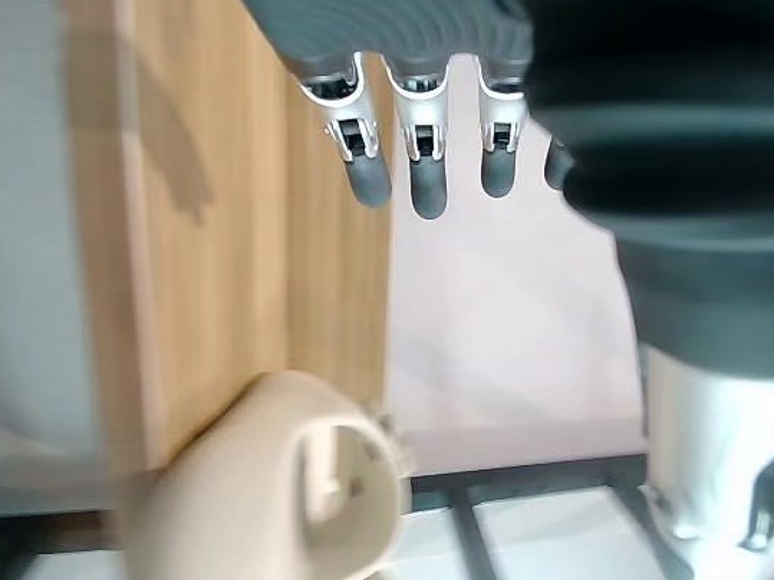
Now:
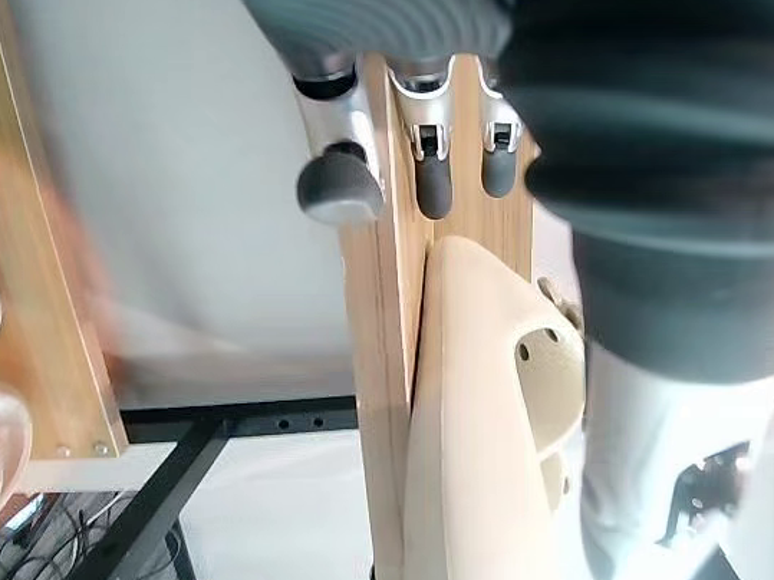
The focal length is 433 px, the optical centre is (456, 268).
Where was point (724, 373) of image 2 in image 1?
on the gripper
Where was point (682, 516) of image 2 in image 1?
on the gripper
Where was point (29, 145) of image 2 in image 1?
out of view
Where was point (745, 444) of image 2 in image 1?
on the gripper
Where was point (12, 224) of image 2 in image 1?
out of view
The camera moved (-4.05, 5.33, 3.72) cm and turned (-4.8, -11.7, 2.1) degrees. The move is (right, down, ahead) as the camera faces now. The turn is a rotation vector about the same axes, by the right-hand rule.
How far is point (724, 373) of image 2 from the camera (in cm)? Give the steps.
Match in image 1: it moves with the camera, so can't triangulate
Depth ≈ 6.6 cm
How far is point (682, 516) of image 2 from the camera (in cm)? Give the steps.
Match in image 1: it moves with the camera, so can't triangulate
Depth ≈ 8.6 cm
